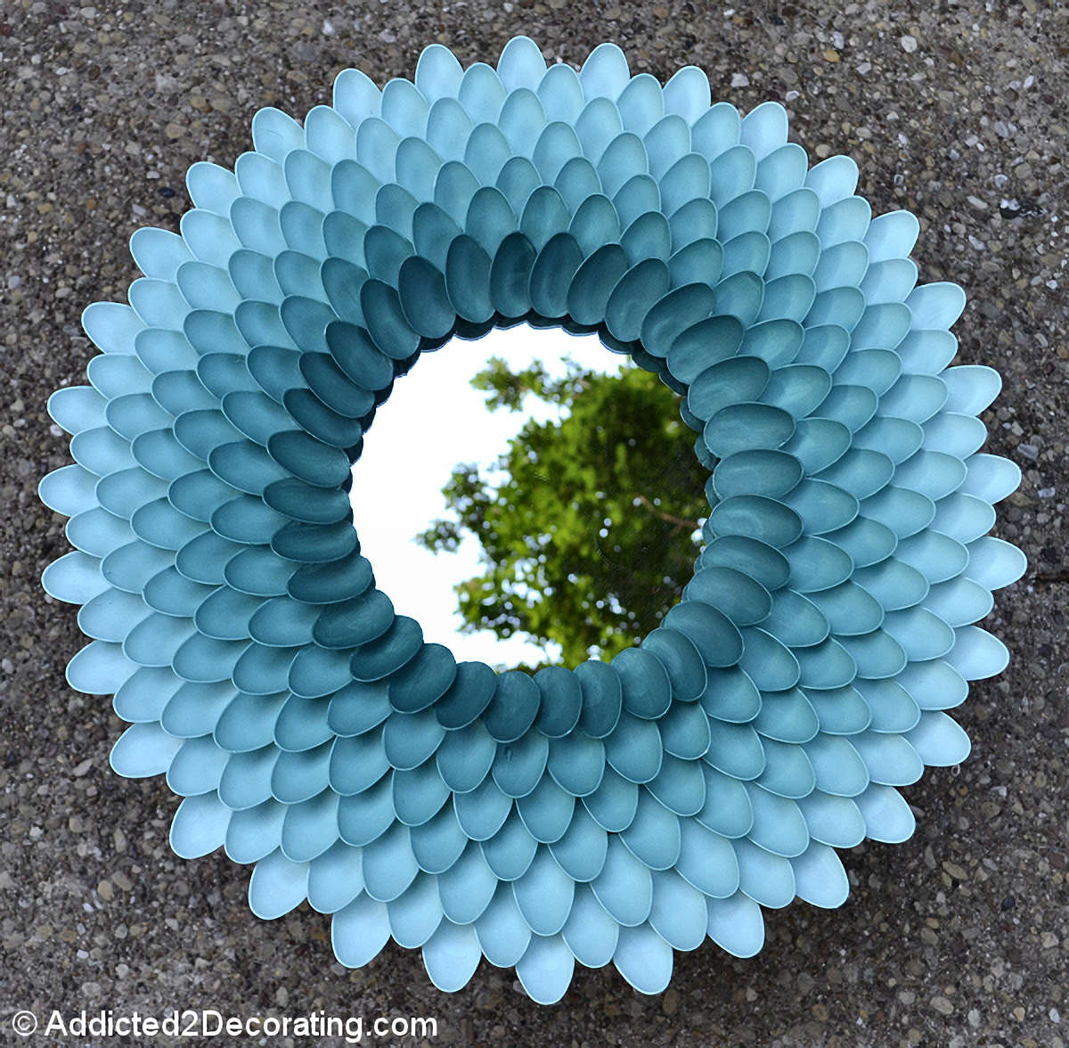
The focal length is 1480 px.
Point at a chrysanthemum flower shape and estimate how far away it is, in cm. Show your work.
Pixel: (587, 741)
Endpoints: (93, 367), (991, 674)
Size in pixels = sqrt((991 - 93)^2 + (674 - 367)^2) = 949 px
Real size ≈ 57.0 cm
Depth = focal length * real size / size in pixels = 1480 * 57.0 / 949 = 88.9 cm
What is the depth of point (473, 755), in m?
0.873
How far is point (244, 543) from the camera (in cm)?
87.4
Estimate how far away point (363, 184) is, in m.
0.919
